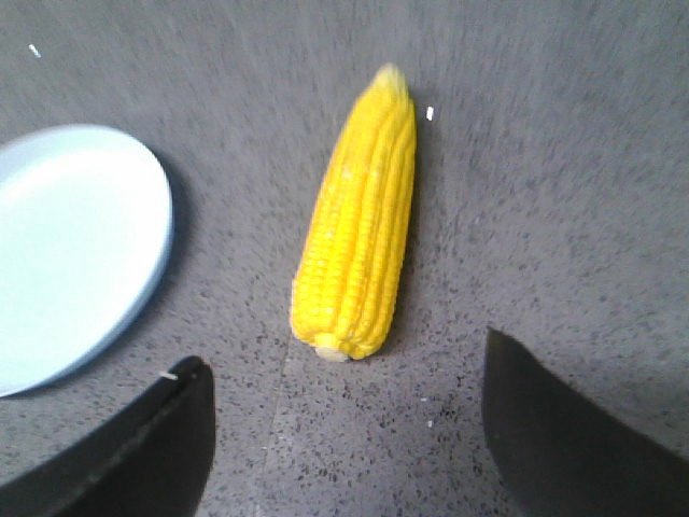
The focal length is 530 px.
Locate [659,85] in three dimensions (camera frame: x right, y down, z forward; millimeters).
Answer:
(186, -94, 312)

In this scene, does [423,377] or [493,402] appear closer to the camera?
[493,402]

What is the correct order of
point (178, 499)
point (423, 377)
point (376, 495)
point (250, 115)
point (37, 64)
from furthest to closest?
point (37, 64), point (250, 115), point (423, 377), point (376, 495), point (178, 499)

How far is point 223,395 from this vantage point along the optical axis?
273 mm

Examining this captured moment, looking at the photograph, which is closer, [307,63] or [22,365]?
[22,365]

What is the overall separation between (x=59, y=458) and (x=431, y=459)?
7.65 inches

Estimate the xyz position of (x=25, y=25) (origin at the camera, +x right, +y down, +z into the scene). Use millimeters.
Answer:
(-281, -197, 476)

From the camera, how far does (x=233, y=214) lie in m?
0.33

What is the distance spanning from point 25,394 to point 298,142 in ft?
0.71

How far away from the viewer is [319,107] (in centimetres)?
35.7

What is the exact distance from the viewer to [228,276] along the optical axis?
1.008ft

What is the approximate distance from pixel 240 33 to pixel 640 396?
1.171ft

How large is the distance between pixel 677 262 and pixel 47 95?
17.45 inches

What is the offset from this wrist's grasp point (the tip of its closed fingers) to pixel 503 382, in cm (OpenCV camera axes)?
(2.9, -0.5, -1.2)

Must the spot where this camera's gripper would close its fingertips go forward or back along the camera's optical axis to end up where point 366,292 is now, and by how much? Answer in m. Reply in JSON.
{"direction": "forward", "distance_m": 0.123}

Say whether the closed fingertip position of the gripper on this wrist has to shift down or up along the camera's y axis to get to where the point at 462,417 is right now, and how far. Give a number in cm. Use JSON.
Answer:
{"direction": "down", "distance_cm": 4.7}

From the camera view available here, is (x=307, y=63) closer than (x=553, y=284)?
No

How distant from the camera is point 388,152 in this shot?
0.28 m

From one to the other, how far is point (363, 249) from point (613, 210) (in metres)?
0.14

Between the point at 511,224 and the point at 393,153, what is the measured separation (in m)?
0.07

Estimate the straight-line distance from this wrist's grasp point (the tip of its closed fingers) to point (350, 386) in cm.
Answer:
15.1

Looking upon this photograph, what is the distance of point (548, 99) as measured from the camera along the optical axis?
323 millimetres

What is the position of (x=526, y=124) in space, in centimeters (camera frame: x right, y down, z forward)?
(11.1, -7.2, 31.7)

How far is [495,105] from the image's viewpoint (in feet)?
1.08

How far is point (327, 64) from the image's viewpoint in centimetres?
37.6

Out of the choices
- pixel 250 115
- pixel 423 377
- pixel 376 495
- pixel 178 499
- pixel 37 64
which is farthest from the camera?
pixel 37 64

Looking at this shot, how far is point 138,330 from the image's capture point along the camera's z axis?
0.992 ft
